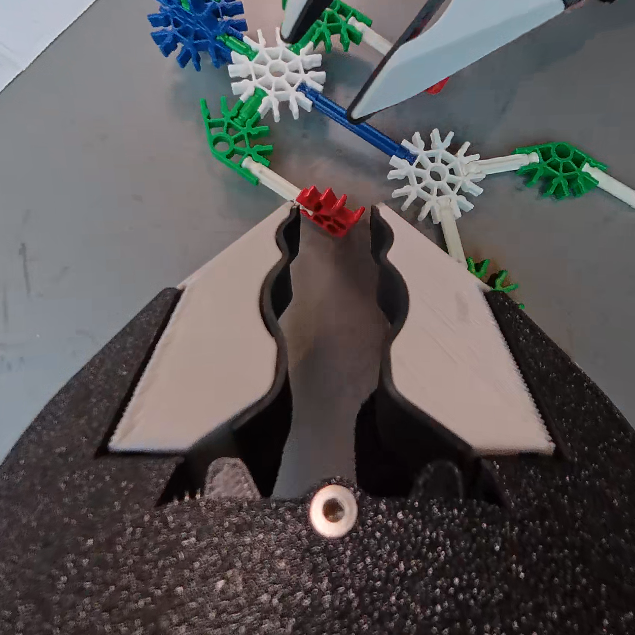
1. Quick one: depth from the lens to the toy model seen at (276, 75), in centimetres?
15.4 cm
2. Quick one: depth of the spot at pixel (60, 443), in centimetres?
7.0 cm
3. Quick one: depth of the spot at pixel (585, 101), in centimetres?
16.1 cm
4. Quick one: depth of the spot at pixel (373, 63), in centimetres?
16.6 cm
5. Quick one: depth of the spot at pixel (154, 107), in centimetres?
16.8 cm
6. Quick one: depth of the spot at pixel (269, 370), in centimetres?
7.9 cm
